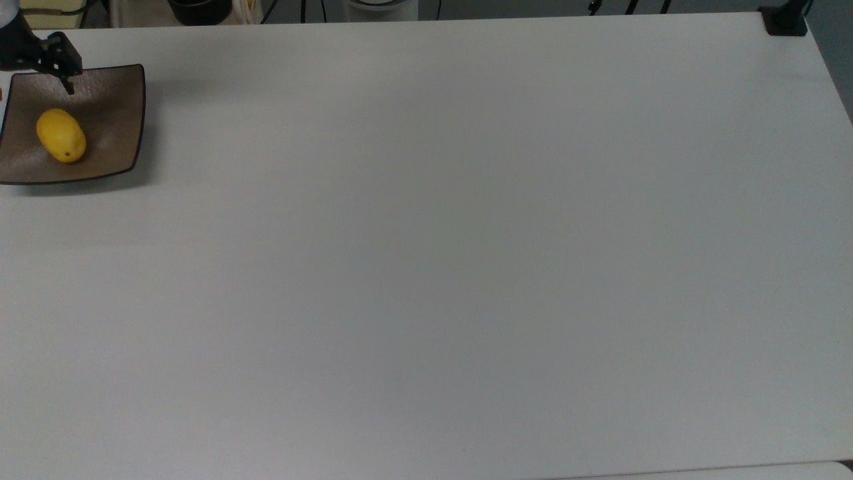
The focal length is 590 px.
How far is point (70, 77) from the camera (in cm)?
83.5
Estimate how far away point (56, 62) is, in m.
0.82
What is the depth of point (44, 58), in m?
0.81
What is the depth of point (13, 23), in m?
0.71
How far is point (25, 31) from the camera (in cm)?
73.9
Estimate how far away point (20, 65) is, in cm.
77.7
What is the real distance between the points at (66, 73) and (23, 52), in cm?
5.9
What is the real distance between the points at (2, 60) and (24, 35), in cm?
6.2
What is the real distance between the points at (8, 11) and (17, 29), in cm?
3.4
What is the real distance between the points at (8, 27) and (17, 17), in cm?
1.9
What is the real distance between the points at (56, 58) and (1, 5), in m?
0.14
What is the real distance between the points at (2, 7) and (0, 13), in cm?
0.7
